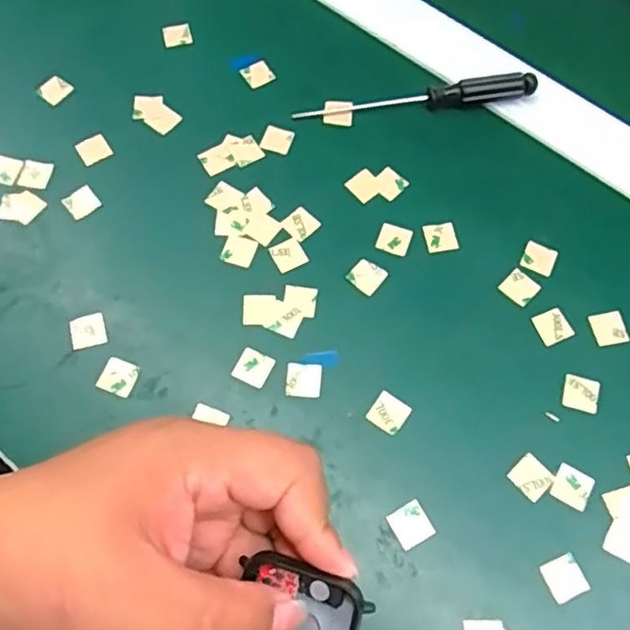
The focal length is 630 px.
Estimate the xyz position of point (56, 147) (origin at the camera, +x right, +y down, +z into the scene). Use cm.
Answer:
(-13.7, -8.9, 33.3)

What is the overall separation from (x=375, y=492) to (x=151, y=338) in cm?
12.4

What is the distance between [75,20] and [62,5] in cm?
1.5

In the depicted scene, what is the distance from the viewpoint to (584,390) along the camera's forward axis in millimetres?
287

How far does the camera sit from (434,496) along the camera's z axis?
0.879ft

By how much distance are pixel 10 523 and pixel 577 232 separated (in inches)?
11.08

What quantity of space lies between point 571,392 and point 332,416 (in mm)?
111

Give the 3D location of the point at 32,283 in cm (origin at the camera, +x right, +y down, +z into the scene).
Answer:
(-13.7, -1.5, 30.4)

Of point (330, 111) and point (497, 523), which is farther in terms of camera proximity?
point (330, 111)

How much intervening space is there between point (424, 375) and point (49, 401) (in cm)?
17.0

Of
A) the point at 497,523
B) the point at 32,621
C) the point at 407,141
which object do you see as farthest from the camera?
the point at 407,141

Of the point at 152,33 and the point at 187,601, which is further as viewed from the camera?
the point at 152,33

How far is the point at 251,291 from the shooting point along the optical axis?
30.4 centimetres

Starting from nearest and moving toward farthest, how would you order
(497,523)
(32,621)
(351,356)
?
1. (32,621)
2. (497,523)
3. (351,356)

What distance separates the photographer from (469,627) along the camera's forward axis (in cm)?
24.7

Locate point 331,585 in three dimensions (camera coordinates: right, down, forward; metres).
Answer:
(0.005, 0.091, 0.209)

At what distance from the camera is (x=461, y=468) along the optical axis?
0.273 meters

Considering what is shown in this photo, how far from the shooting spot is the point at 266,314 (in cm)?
29.8

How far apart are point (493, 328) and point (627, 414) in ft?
0.230

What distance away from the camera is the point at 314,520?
0.676 ft

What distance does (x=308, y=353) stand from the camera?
0.957 feet

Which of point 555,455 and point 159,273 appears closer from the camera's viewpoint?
point 555,455

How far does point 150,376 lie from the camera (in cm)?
28.6
